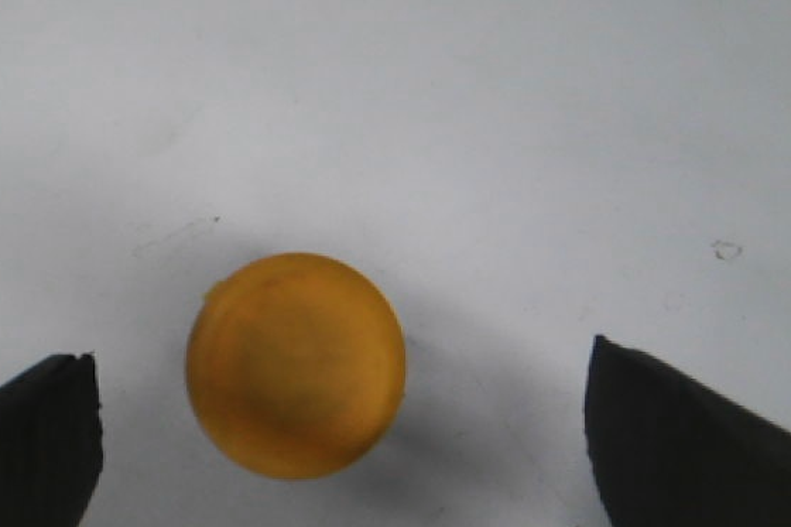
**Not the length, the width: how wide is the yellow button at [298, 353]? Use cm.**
3.8 cm

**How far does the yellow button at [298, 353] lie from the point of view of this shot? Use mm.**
120 mm

